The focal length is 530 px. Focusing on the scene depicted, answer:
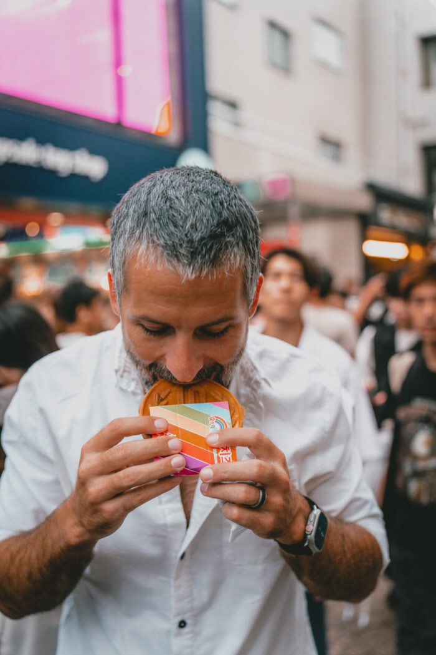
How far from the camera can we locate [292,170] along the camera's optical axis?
599 inches

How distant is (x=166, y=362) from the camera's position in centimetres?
128

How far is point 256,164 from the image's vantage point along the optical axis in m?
13.7

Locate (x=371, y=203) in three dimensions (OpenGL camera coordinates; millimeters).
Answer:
(4620, 3720, -16031)

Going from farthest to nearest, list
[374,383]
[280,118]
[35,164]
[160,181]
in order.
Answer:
[280,118] → [35,164] → [374,383] → [160,181]

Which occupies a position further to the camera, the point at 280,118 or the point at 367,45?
the point at 367,45

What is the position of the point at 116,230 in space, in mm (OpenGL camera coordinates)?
(-254, 243, -1337)

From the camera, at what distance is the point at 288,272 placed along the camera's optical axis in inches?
143

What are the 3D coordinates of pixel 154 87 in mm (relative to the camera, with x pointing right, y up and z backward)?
(-1077, 4038, -8984)

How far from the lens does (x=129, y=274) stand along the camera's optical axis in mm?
1250

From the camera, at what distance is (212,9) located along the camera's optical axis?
42.0ft

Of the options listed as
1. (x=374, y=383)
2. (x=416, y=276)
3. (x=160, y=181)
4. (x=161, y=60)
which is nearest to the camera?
(x=160, y=181)

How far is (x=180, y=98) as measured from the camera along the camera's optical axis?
958 cm

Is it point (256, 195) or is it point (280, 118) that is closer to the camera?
point (256, 195)

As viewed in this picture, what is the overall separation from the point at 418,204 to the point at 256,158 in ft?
27.6

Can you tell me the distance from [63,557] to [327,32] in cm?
2004

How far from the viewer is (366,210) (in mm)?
15750

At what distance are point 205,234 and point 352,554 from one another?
0.98 m

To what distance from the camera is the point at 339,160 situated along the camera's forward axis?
19.0 m

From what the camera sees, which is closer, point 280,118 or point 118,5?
point 118,5

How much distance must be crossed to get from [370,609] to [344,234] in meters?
13.2

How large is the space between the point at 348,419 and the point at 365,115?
2100 cm

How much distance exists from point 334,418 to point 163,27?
368 inches
